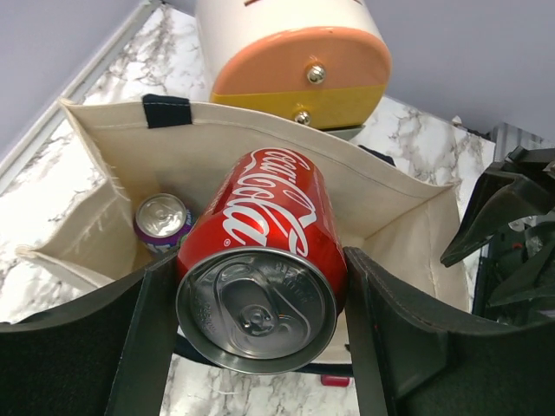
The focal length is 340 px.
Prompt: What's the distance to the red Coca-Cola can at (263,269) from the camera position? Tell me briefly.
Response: It's roughly 10.7 cm from the lens.

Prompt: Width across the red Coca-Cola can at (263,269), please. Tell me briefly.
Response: Probably around 5.8 cm.

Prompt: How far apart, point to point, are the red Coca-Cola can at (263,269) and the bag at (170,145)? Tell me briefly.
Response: About 24.2 cm, straight-line.

